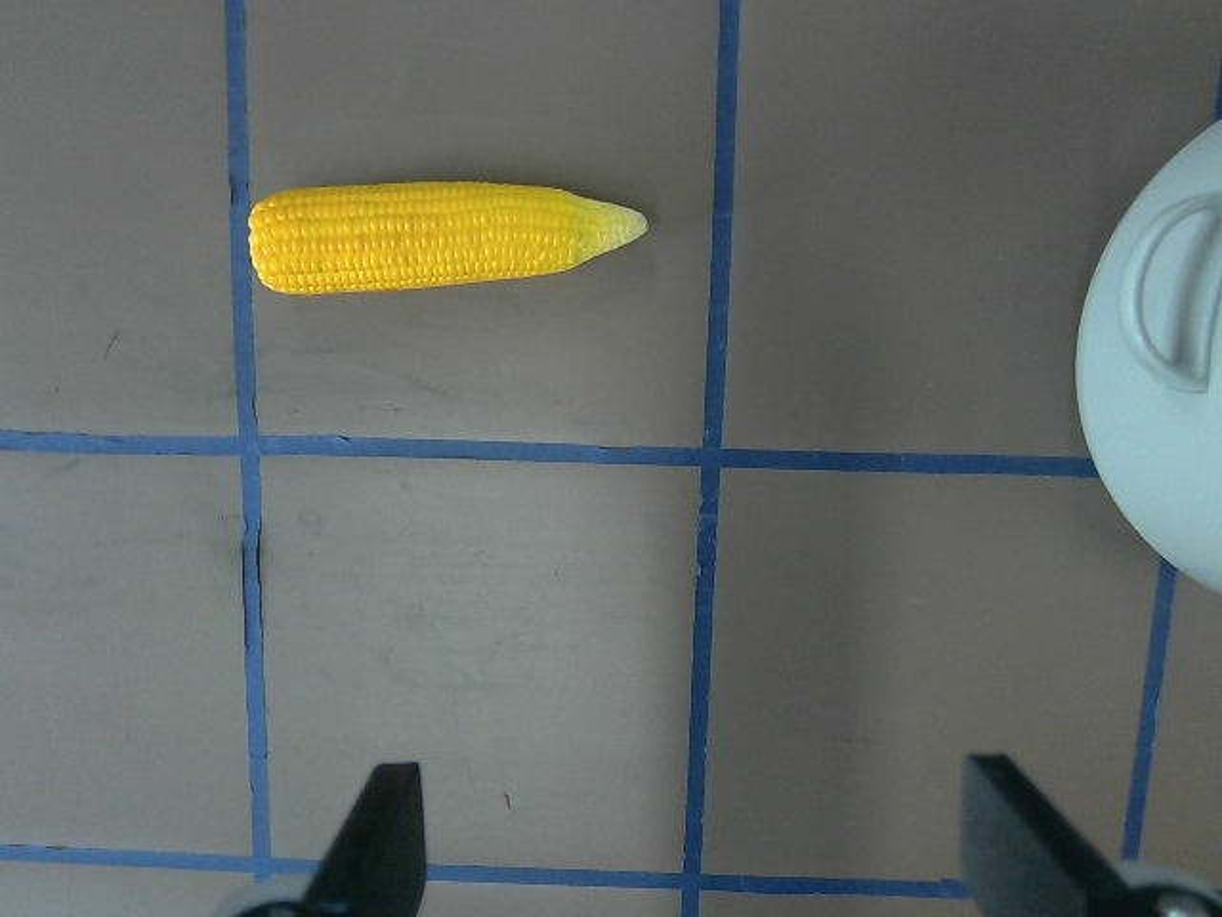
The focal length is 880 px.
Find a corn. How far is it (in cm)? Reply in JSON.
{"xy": [417, 234], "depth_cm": 39.9}
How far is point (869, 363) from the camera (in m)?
0.448
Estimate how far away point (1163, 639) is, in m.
0.465
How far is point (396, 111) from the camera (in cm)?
43.6
